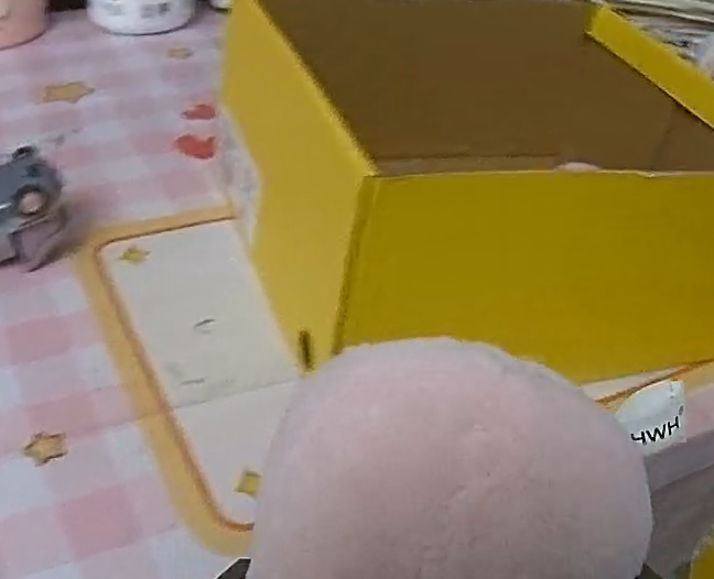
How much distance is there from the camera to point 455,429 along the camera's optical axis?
4.46 inches

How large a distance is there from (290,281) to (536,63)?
261 mm

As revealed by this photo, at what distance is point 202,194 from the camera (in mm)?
468

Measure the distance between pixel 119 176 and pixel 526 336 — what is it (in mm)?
267

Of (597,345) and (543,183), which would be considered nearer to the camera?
(543,183)

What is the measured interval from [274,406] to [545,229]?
0.439 feet

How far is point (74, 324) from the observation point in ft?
1.205

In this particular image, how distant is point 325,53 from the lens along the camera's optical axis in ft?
1.525

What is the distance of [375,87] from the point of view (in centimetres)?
49.1

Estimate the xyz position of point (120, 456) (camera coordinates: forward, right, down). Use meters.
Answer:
(0.311, -0.094, 0.064)

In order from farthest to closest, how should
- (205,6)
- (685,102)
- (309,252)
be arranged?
1. (205,6)
2. (685,102)
3. (309,252)

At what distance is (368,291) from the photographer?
0.296 metres

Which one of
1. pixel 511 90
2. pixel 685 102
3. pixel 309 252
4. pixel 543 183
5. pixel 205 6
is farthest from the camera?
pixel 205 6

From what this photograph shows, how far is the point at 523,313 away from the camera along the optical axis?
332mm

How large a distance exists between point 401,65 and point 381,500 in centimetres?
41.4

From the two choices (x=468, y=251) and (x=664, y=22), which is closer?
(x=468, y=251)

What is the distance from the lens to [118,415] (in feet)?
1.074

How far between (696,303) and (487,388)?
0.952 ft

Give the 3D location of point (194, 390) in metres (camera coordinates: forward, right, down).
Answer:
(0.345, -0.070, 0.042)

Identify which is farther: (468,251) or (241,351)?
(241,351)

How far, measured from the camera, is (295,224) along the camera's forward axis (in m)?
0.340

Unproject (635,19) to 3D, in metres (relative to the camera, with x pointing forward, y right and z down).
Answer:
(0.763, 0.271, -0.277)

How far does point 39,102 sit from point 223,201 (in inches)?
7.32
